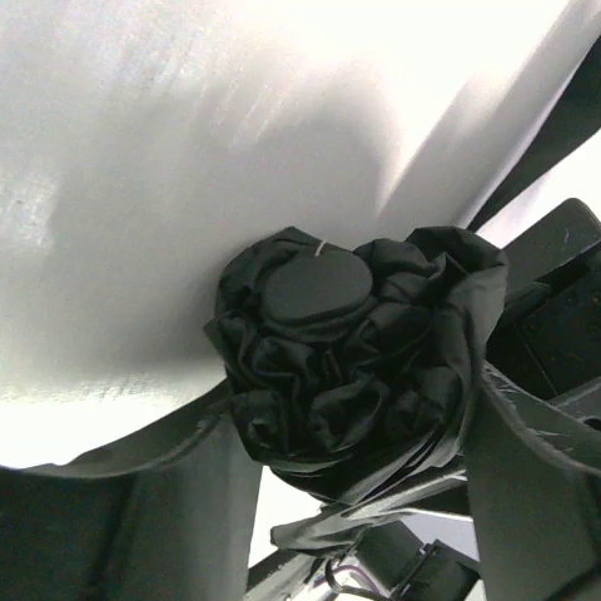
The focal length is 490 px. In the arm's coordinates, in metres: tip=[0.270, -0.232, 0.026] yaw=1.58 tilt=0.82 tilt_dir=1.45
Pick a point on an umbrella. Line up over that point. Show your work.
Umbrella: at (341, 376)
Spot straight below the gripper: (308, 313)
Error right in the image ≈ -0.020 m (as if seen from straight overhead; perspective puts the point's pixel right of the landing spot)
Error up in the image ≈ 0.036 m (as if seen from straight overhead; perspective puts the point's pixel below the landing spot)
Image right, in the arm's axes = (cos(yaw), sin(yaw)) = (cos(1.58), sin(1.58)) = (-0.009, 1.000)
Image up, in the arm's axes = (-sin(yaw), cos(yaw)) = (-1.000, -0.009)
Move = error right × image right + error up × image up = -0.020 × (-0.009, 1.000) + 0.036 × (-1.000, -0.009) = (-0.036, -0.020) m
Target = tip + move = (0.270, -0.232) + (-0.036, -0.020) = (0.234, -0.252) m
Length of the move = √((-0.036)² + (-0.020)²) = 0.041 m
Lined up to begin with (within 0.02 m)? 0.041 ≥ 0.02, so no
